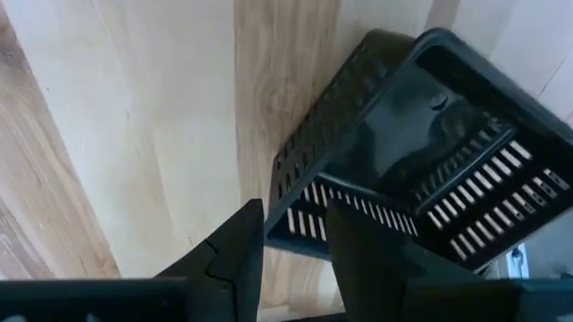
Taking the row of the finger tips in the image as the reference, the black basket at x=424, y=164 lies above it.
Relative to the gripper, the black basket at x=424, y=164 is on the right.
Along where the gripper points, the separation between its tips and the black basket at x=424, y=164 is 4.2 in.
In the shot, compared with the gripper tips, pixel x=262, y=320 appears lower.
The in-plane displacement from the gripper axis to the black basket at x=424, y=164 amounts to 3.8 in right and 0.9 in down.
